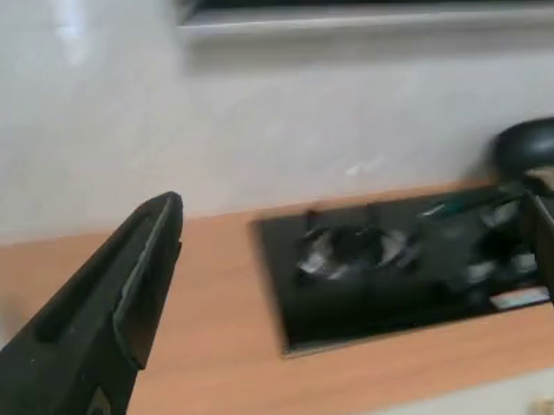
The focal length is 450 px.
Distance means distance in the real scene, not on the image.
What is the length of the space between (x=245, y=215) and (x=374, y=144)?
324 mm

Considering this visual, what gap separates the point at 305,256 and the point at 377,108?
0.38 metres

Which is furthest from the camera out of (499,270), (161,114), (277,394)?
(161,114)

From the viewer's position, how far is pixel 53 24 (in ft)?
2.64

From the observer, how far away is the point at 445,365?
531 millimetres

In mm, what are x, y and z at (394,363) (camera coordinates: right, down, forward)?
(145, 193, 540)

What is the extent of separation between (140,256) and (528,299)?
671mm

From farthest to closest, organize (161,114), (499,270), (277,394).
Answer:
1. (161,114)
2. (499,270)
3. (277,394)

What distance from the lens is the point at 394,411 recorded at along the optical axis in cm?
49.6

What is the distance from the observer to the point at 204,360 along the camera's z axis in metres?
0.57

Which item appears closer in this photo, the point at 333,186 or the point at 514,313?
the point at 514,313

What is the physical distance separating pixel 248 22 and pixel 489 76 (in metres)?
0.55

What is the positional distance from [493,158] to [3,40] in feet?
3.05

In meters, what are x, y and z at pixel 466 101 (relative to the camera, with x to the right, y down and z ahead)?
(0.424, -0.238, 0.979)

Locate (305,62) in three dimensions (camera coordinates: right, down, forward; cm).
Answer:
(5.7, -28.3, 88.9)

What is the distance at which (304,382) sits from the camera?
52.5cm

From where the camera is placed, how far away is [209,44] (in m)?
0.85

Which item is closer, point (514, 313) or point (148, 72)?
point (514, 313)

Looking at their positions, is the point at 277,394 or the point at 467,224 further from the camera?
the point at 467,224

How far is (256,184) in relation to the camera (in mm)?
994

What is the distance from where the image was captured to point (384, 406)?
0.49 metres

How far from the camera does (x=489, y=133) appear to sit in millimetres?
1023

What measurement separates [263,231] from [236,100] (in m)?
0.27
